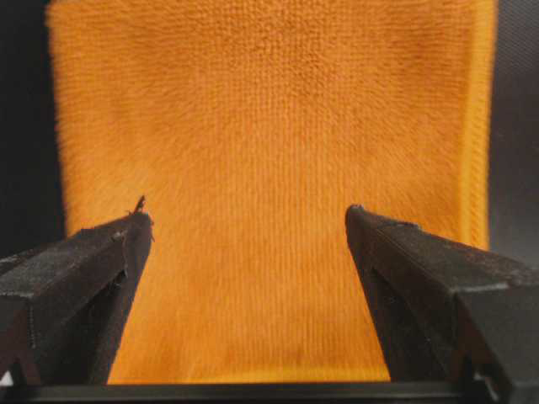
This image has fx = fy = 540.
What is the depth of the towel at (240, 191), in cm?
19.8
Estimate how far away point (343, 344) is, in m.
0.199
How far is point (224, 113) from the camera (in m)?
0.189
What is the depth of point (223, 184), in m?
0.194
